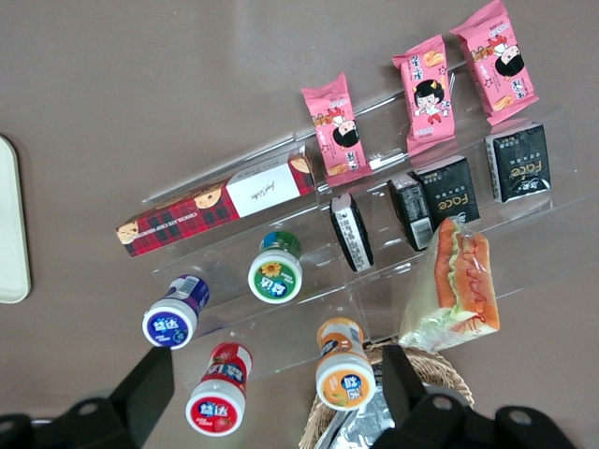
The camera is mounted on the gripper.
What translation, sideways and vertical only, points the jaws at the black boxes seen at column 448, row 189?
1. 16 centimetres to the left and 6 centimetres up 2. 16 centimetres to the right and 6 centimetres down 3. 16 centimetres to the left and 6 centimetres down 4. 16 centimetres to the right and 6 centimetres up
Answer: 4
pointing line of jaws within 1 centimetre of the cups seen at column 276, row 273
1. Yes 2. No
Answer: 2
Would the hand remain short of the black boxes seen at column 448, row 189 following a 50 centimetres forward move along its axis?
1. Yes 2. No
Answer: 2
How far past the fingertips, in the pointing direction, is the cups seen at column 276, row 273?
1. 21 centimetres 2. 30 centimetres
Answer: 1
